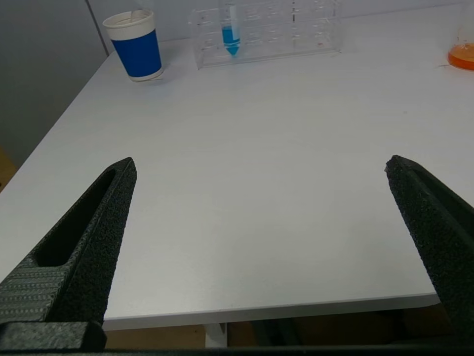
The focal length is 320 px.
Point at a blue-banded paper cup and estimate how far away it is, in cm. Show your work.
Pixel: (130, 31)
Endpoints: (116, 50), (157, 41)
Size in pixels = √((157 − 116)² + (50 − 41)²) = 42 px
True size ≈ 6.3 cm
Depth = focal length × true size / size in pixels = 320 × 6.3 / 42 = 48.0 cm
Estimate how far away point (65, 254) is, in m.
0.082
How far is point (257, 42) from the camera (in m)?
0.551
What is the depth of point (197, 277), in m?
0.243
